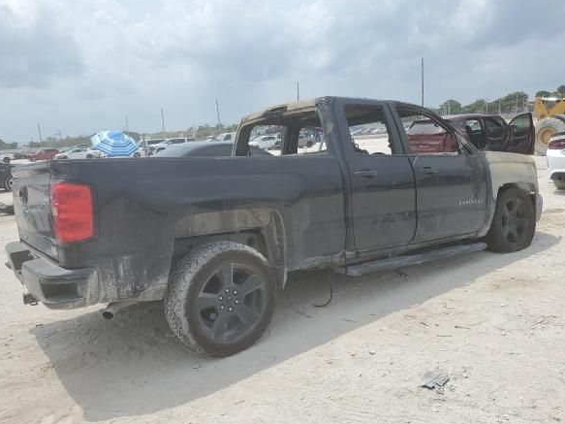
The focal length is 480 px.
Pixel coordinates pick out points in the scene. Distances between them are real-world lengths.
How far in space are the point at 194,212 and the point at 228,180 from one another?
13.5 inches

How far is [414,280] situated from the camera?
4.83 m

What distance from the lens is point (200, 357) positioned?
11.2ft

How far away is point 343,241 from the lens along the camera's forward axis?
3972mm

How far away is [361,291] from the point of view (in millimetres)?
4603

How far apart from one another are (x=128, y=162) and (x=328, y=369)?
1827 millimetres

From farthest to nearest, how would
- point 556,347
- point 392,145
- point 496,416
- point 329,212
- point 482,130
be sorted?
1. point 482,130
2. point 392,145
3. point 329,212
4. point 556,347
5. point 496,416

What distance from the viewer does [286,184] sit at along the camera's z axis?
3.62 meters

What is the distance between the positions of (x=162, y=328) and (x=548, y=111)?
663 inches

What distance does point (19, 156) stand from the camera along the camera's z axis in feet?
181

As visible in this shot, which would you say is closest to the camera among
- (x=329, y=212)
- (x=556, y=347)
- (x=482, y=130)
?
(x=556, y=347)

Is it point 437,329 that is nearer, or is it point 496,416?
point 496,416

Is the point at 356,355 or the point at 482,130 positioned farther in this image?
the point at 482,130

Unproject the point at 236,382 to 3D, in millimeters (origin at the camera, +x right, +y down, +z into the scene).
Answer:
(-289, 1081, 3033)

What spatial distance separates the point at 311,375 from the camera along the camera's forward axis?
10.0ft

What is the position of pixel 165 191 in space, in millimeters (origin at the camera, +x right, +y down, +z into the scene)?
(-747, -129, 3069)

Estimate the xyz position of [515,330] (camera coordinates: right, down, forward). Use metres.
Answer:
(1.70, 0.86, 3.50)

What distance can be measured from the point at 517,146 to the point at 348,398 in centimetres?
1195

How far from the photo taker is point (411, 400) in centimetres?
270

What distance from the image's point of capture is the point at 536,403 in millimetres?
2590

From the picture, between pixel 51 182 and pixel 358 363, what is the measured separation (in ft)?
7.30

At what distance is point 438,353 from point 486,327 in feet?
2.00

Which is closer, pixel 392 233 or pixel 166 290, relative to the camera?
pixel 166 290
